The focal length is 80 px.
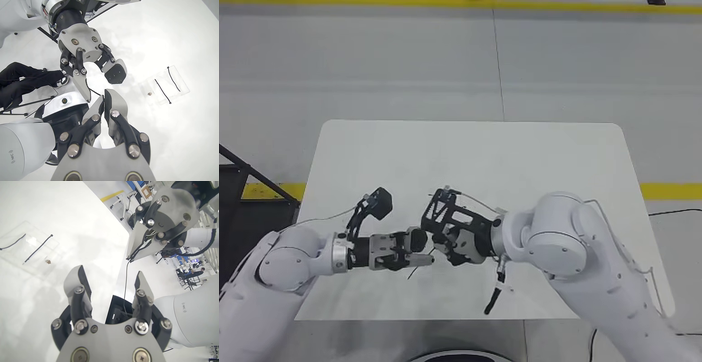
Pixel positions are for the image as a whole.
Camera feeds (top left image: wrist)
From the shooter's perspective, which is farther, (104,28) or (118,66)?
(104,28)

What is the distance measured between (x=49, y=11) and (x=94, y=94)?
278mm

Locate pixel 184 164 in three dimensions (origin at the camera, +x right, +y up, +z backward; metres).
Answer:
(0.260, -0.249, -0.241)

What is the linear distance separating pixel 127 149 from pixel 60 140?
0.054m

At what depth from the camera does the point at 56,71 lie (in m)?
0.927

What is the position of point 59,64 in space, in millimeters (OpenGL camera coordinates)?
(-648, 343, -1111)

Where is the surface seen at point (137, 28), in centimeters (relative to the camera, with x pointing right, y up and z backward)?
(12.6, 25.1, -32.1)

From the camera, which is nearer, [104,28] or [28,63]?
[104,28]

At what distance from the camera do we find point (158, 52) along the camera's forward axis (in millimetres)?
294

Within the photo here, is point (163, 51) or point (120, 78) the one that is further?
point (163, 51)

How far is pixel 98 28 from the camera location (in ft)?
1.214

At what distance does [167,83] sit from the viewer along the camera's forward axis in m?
0.280

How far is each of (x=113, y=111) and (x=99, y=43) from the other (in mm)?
129

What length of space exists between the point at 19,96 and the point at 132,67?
1.062 m

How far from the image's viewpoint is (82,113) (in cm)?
65.7

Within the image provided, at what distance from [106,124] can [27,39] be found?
6.560ft

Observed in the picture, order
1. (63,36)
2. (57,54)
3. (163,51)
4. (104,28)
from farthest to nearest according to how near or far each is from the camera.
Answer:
(57,54), (104,28), (163,51), (63,36)

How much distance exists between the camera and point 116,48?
13.36 inches

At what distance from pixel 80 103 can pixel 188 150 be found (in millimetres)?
595

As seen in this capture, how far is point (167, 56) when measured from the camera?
0.933ft

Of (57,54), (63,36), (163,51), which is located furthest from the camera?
(57,54)

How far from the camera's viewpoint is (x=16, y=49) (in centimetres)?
140.5

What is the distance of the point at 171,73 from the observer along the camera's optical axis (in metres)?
0.278
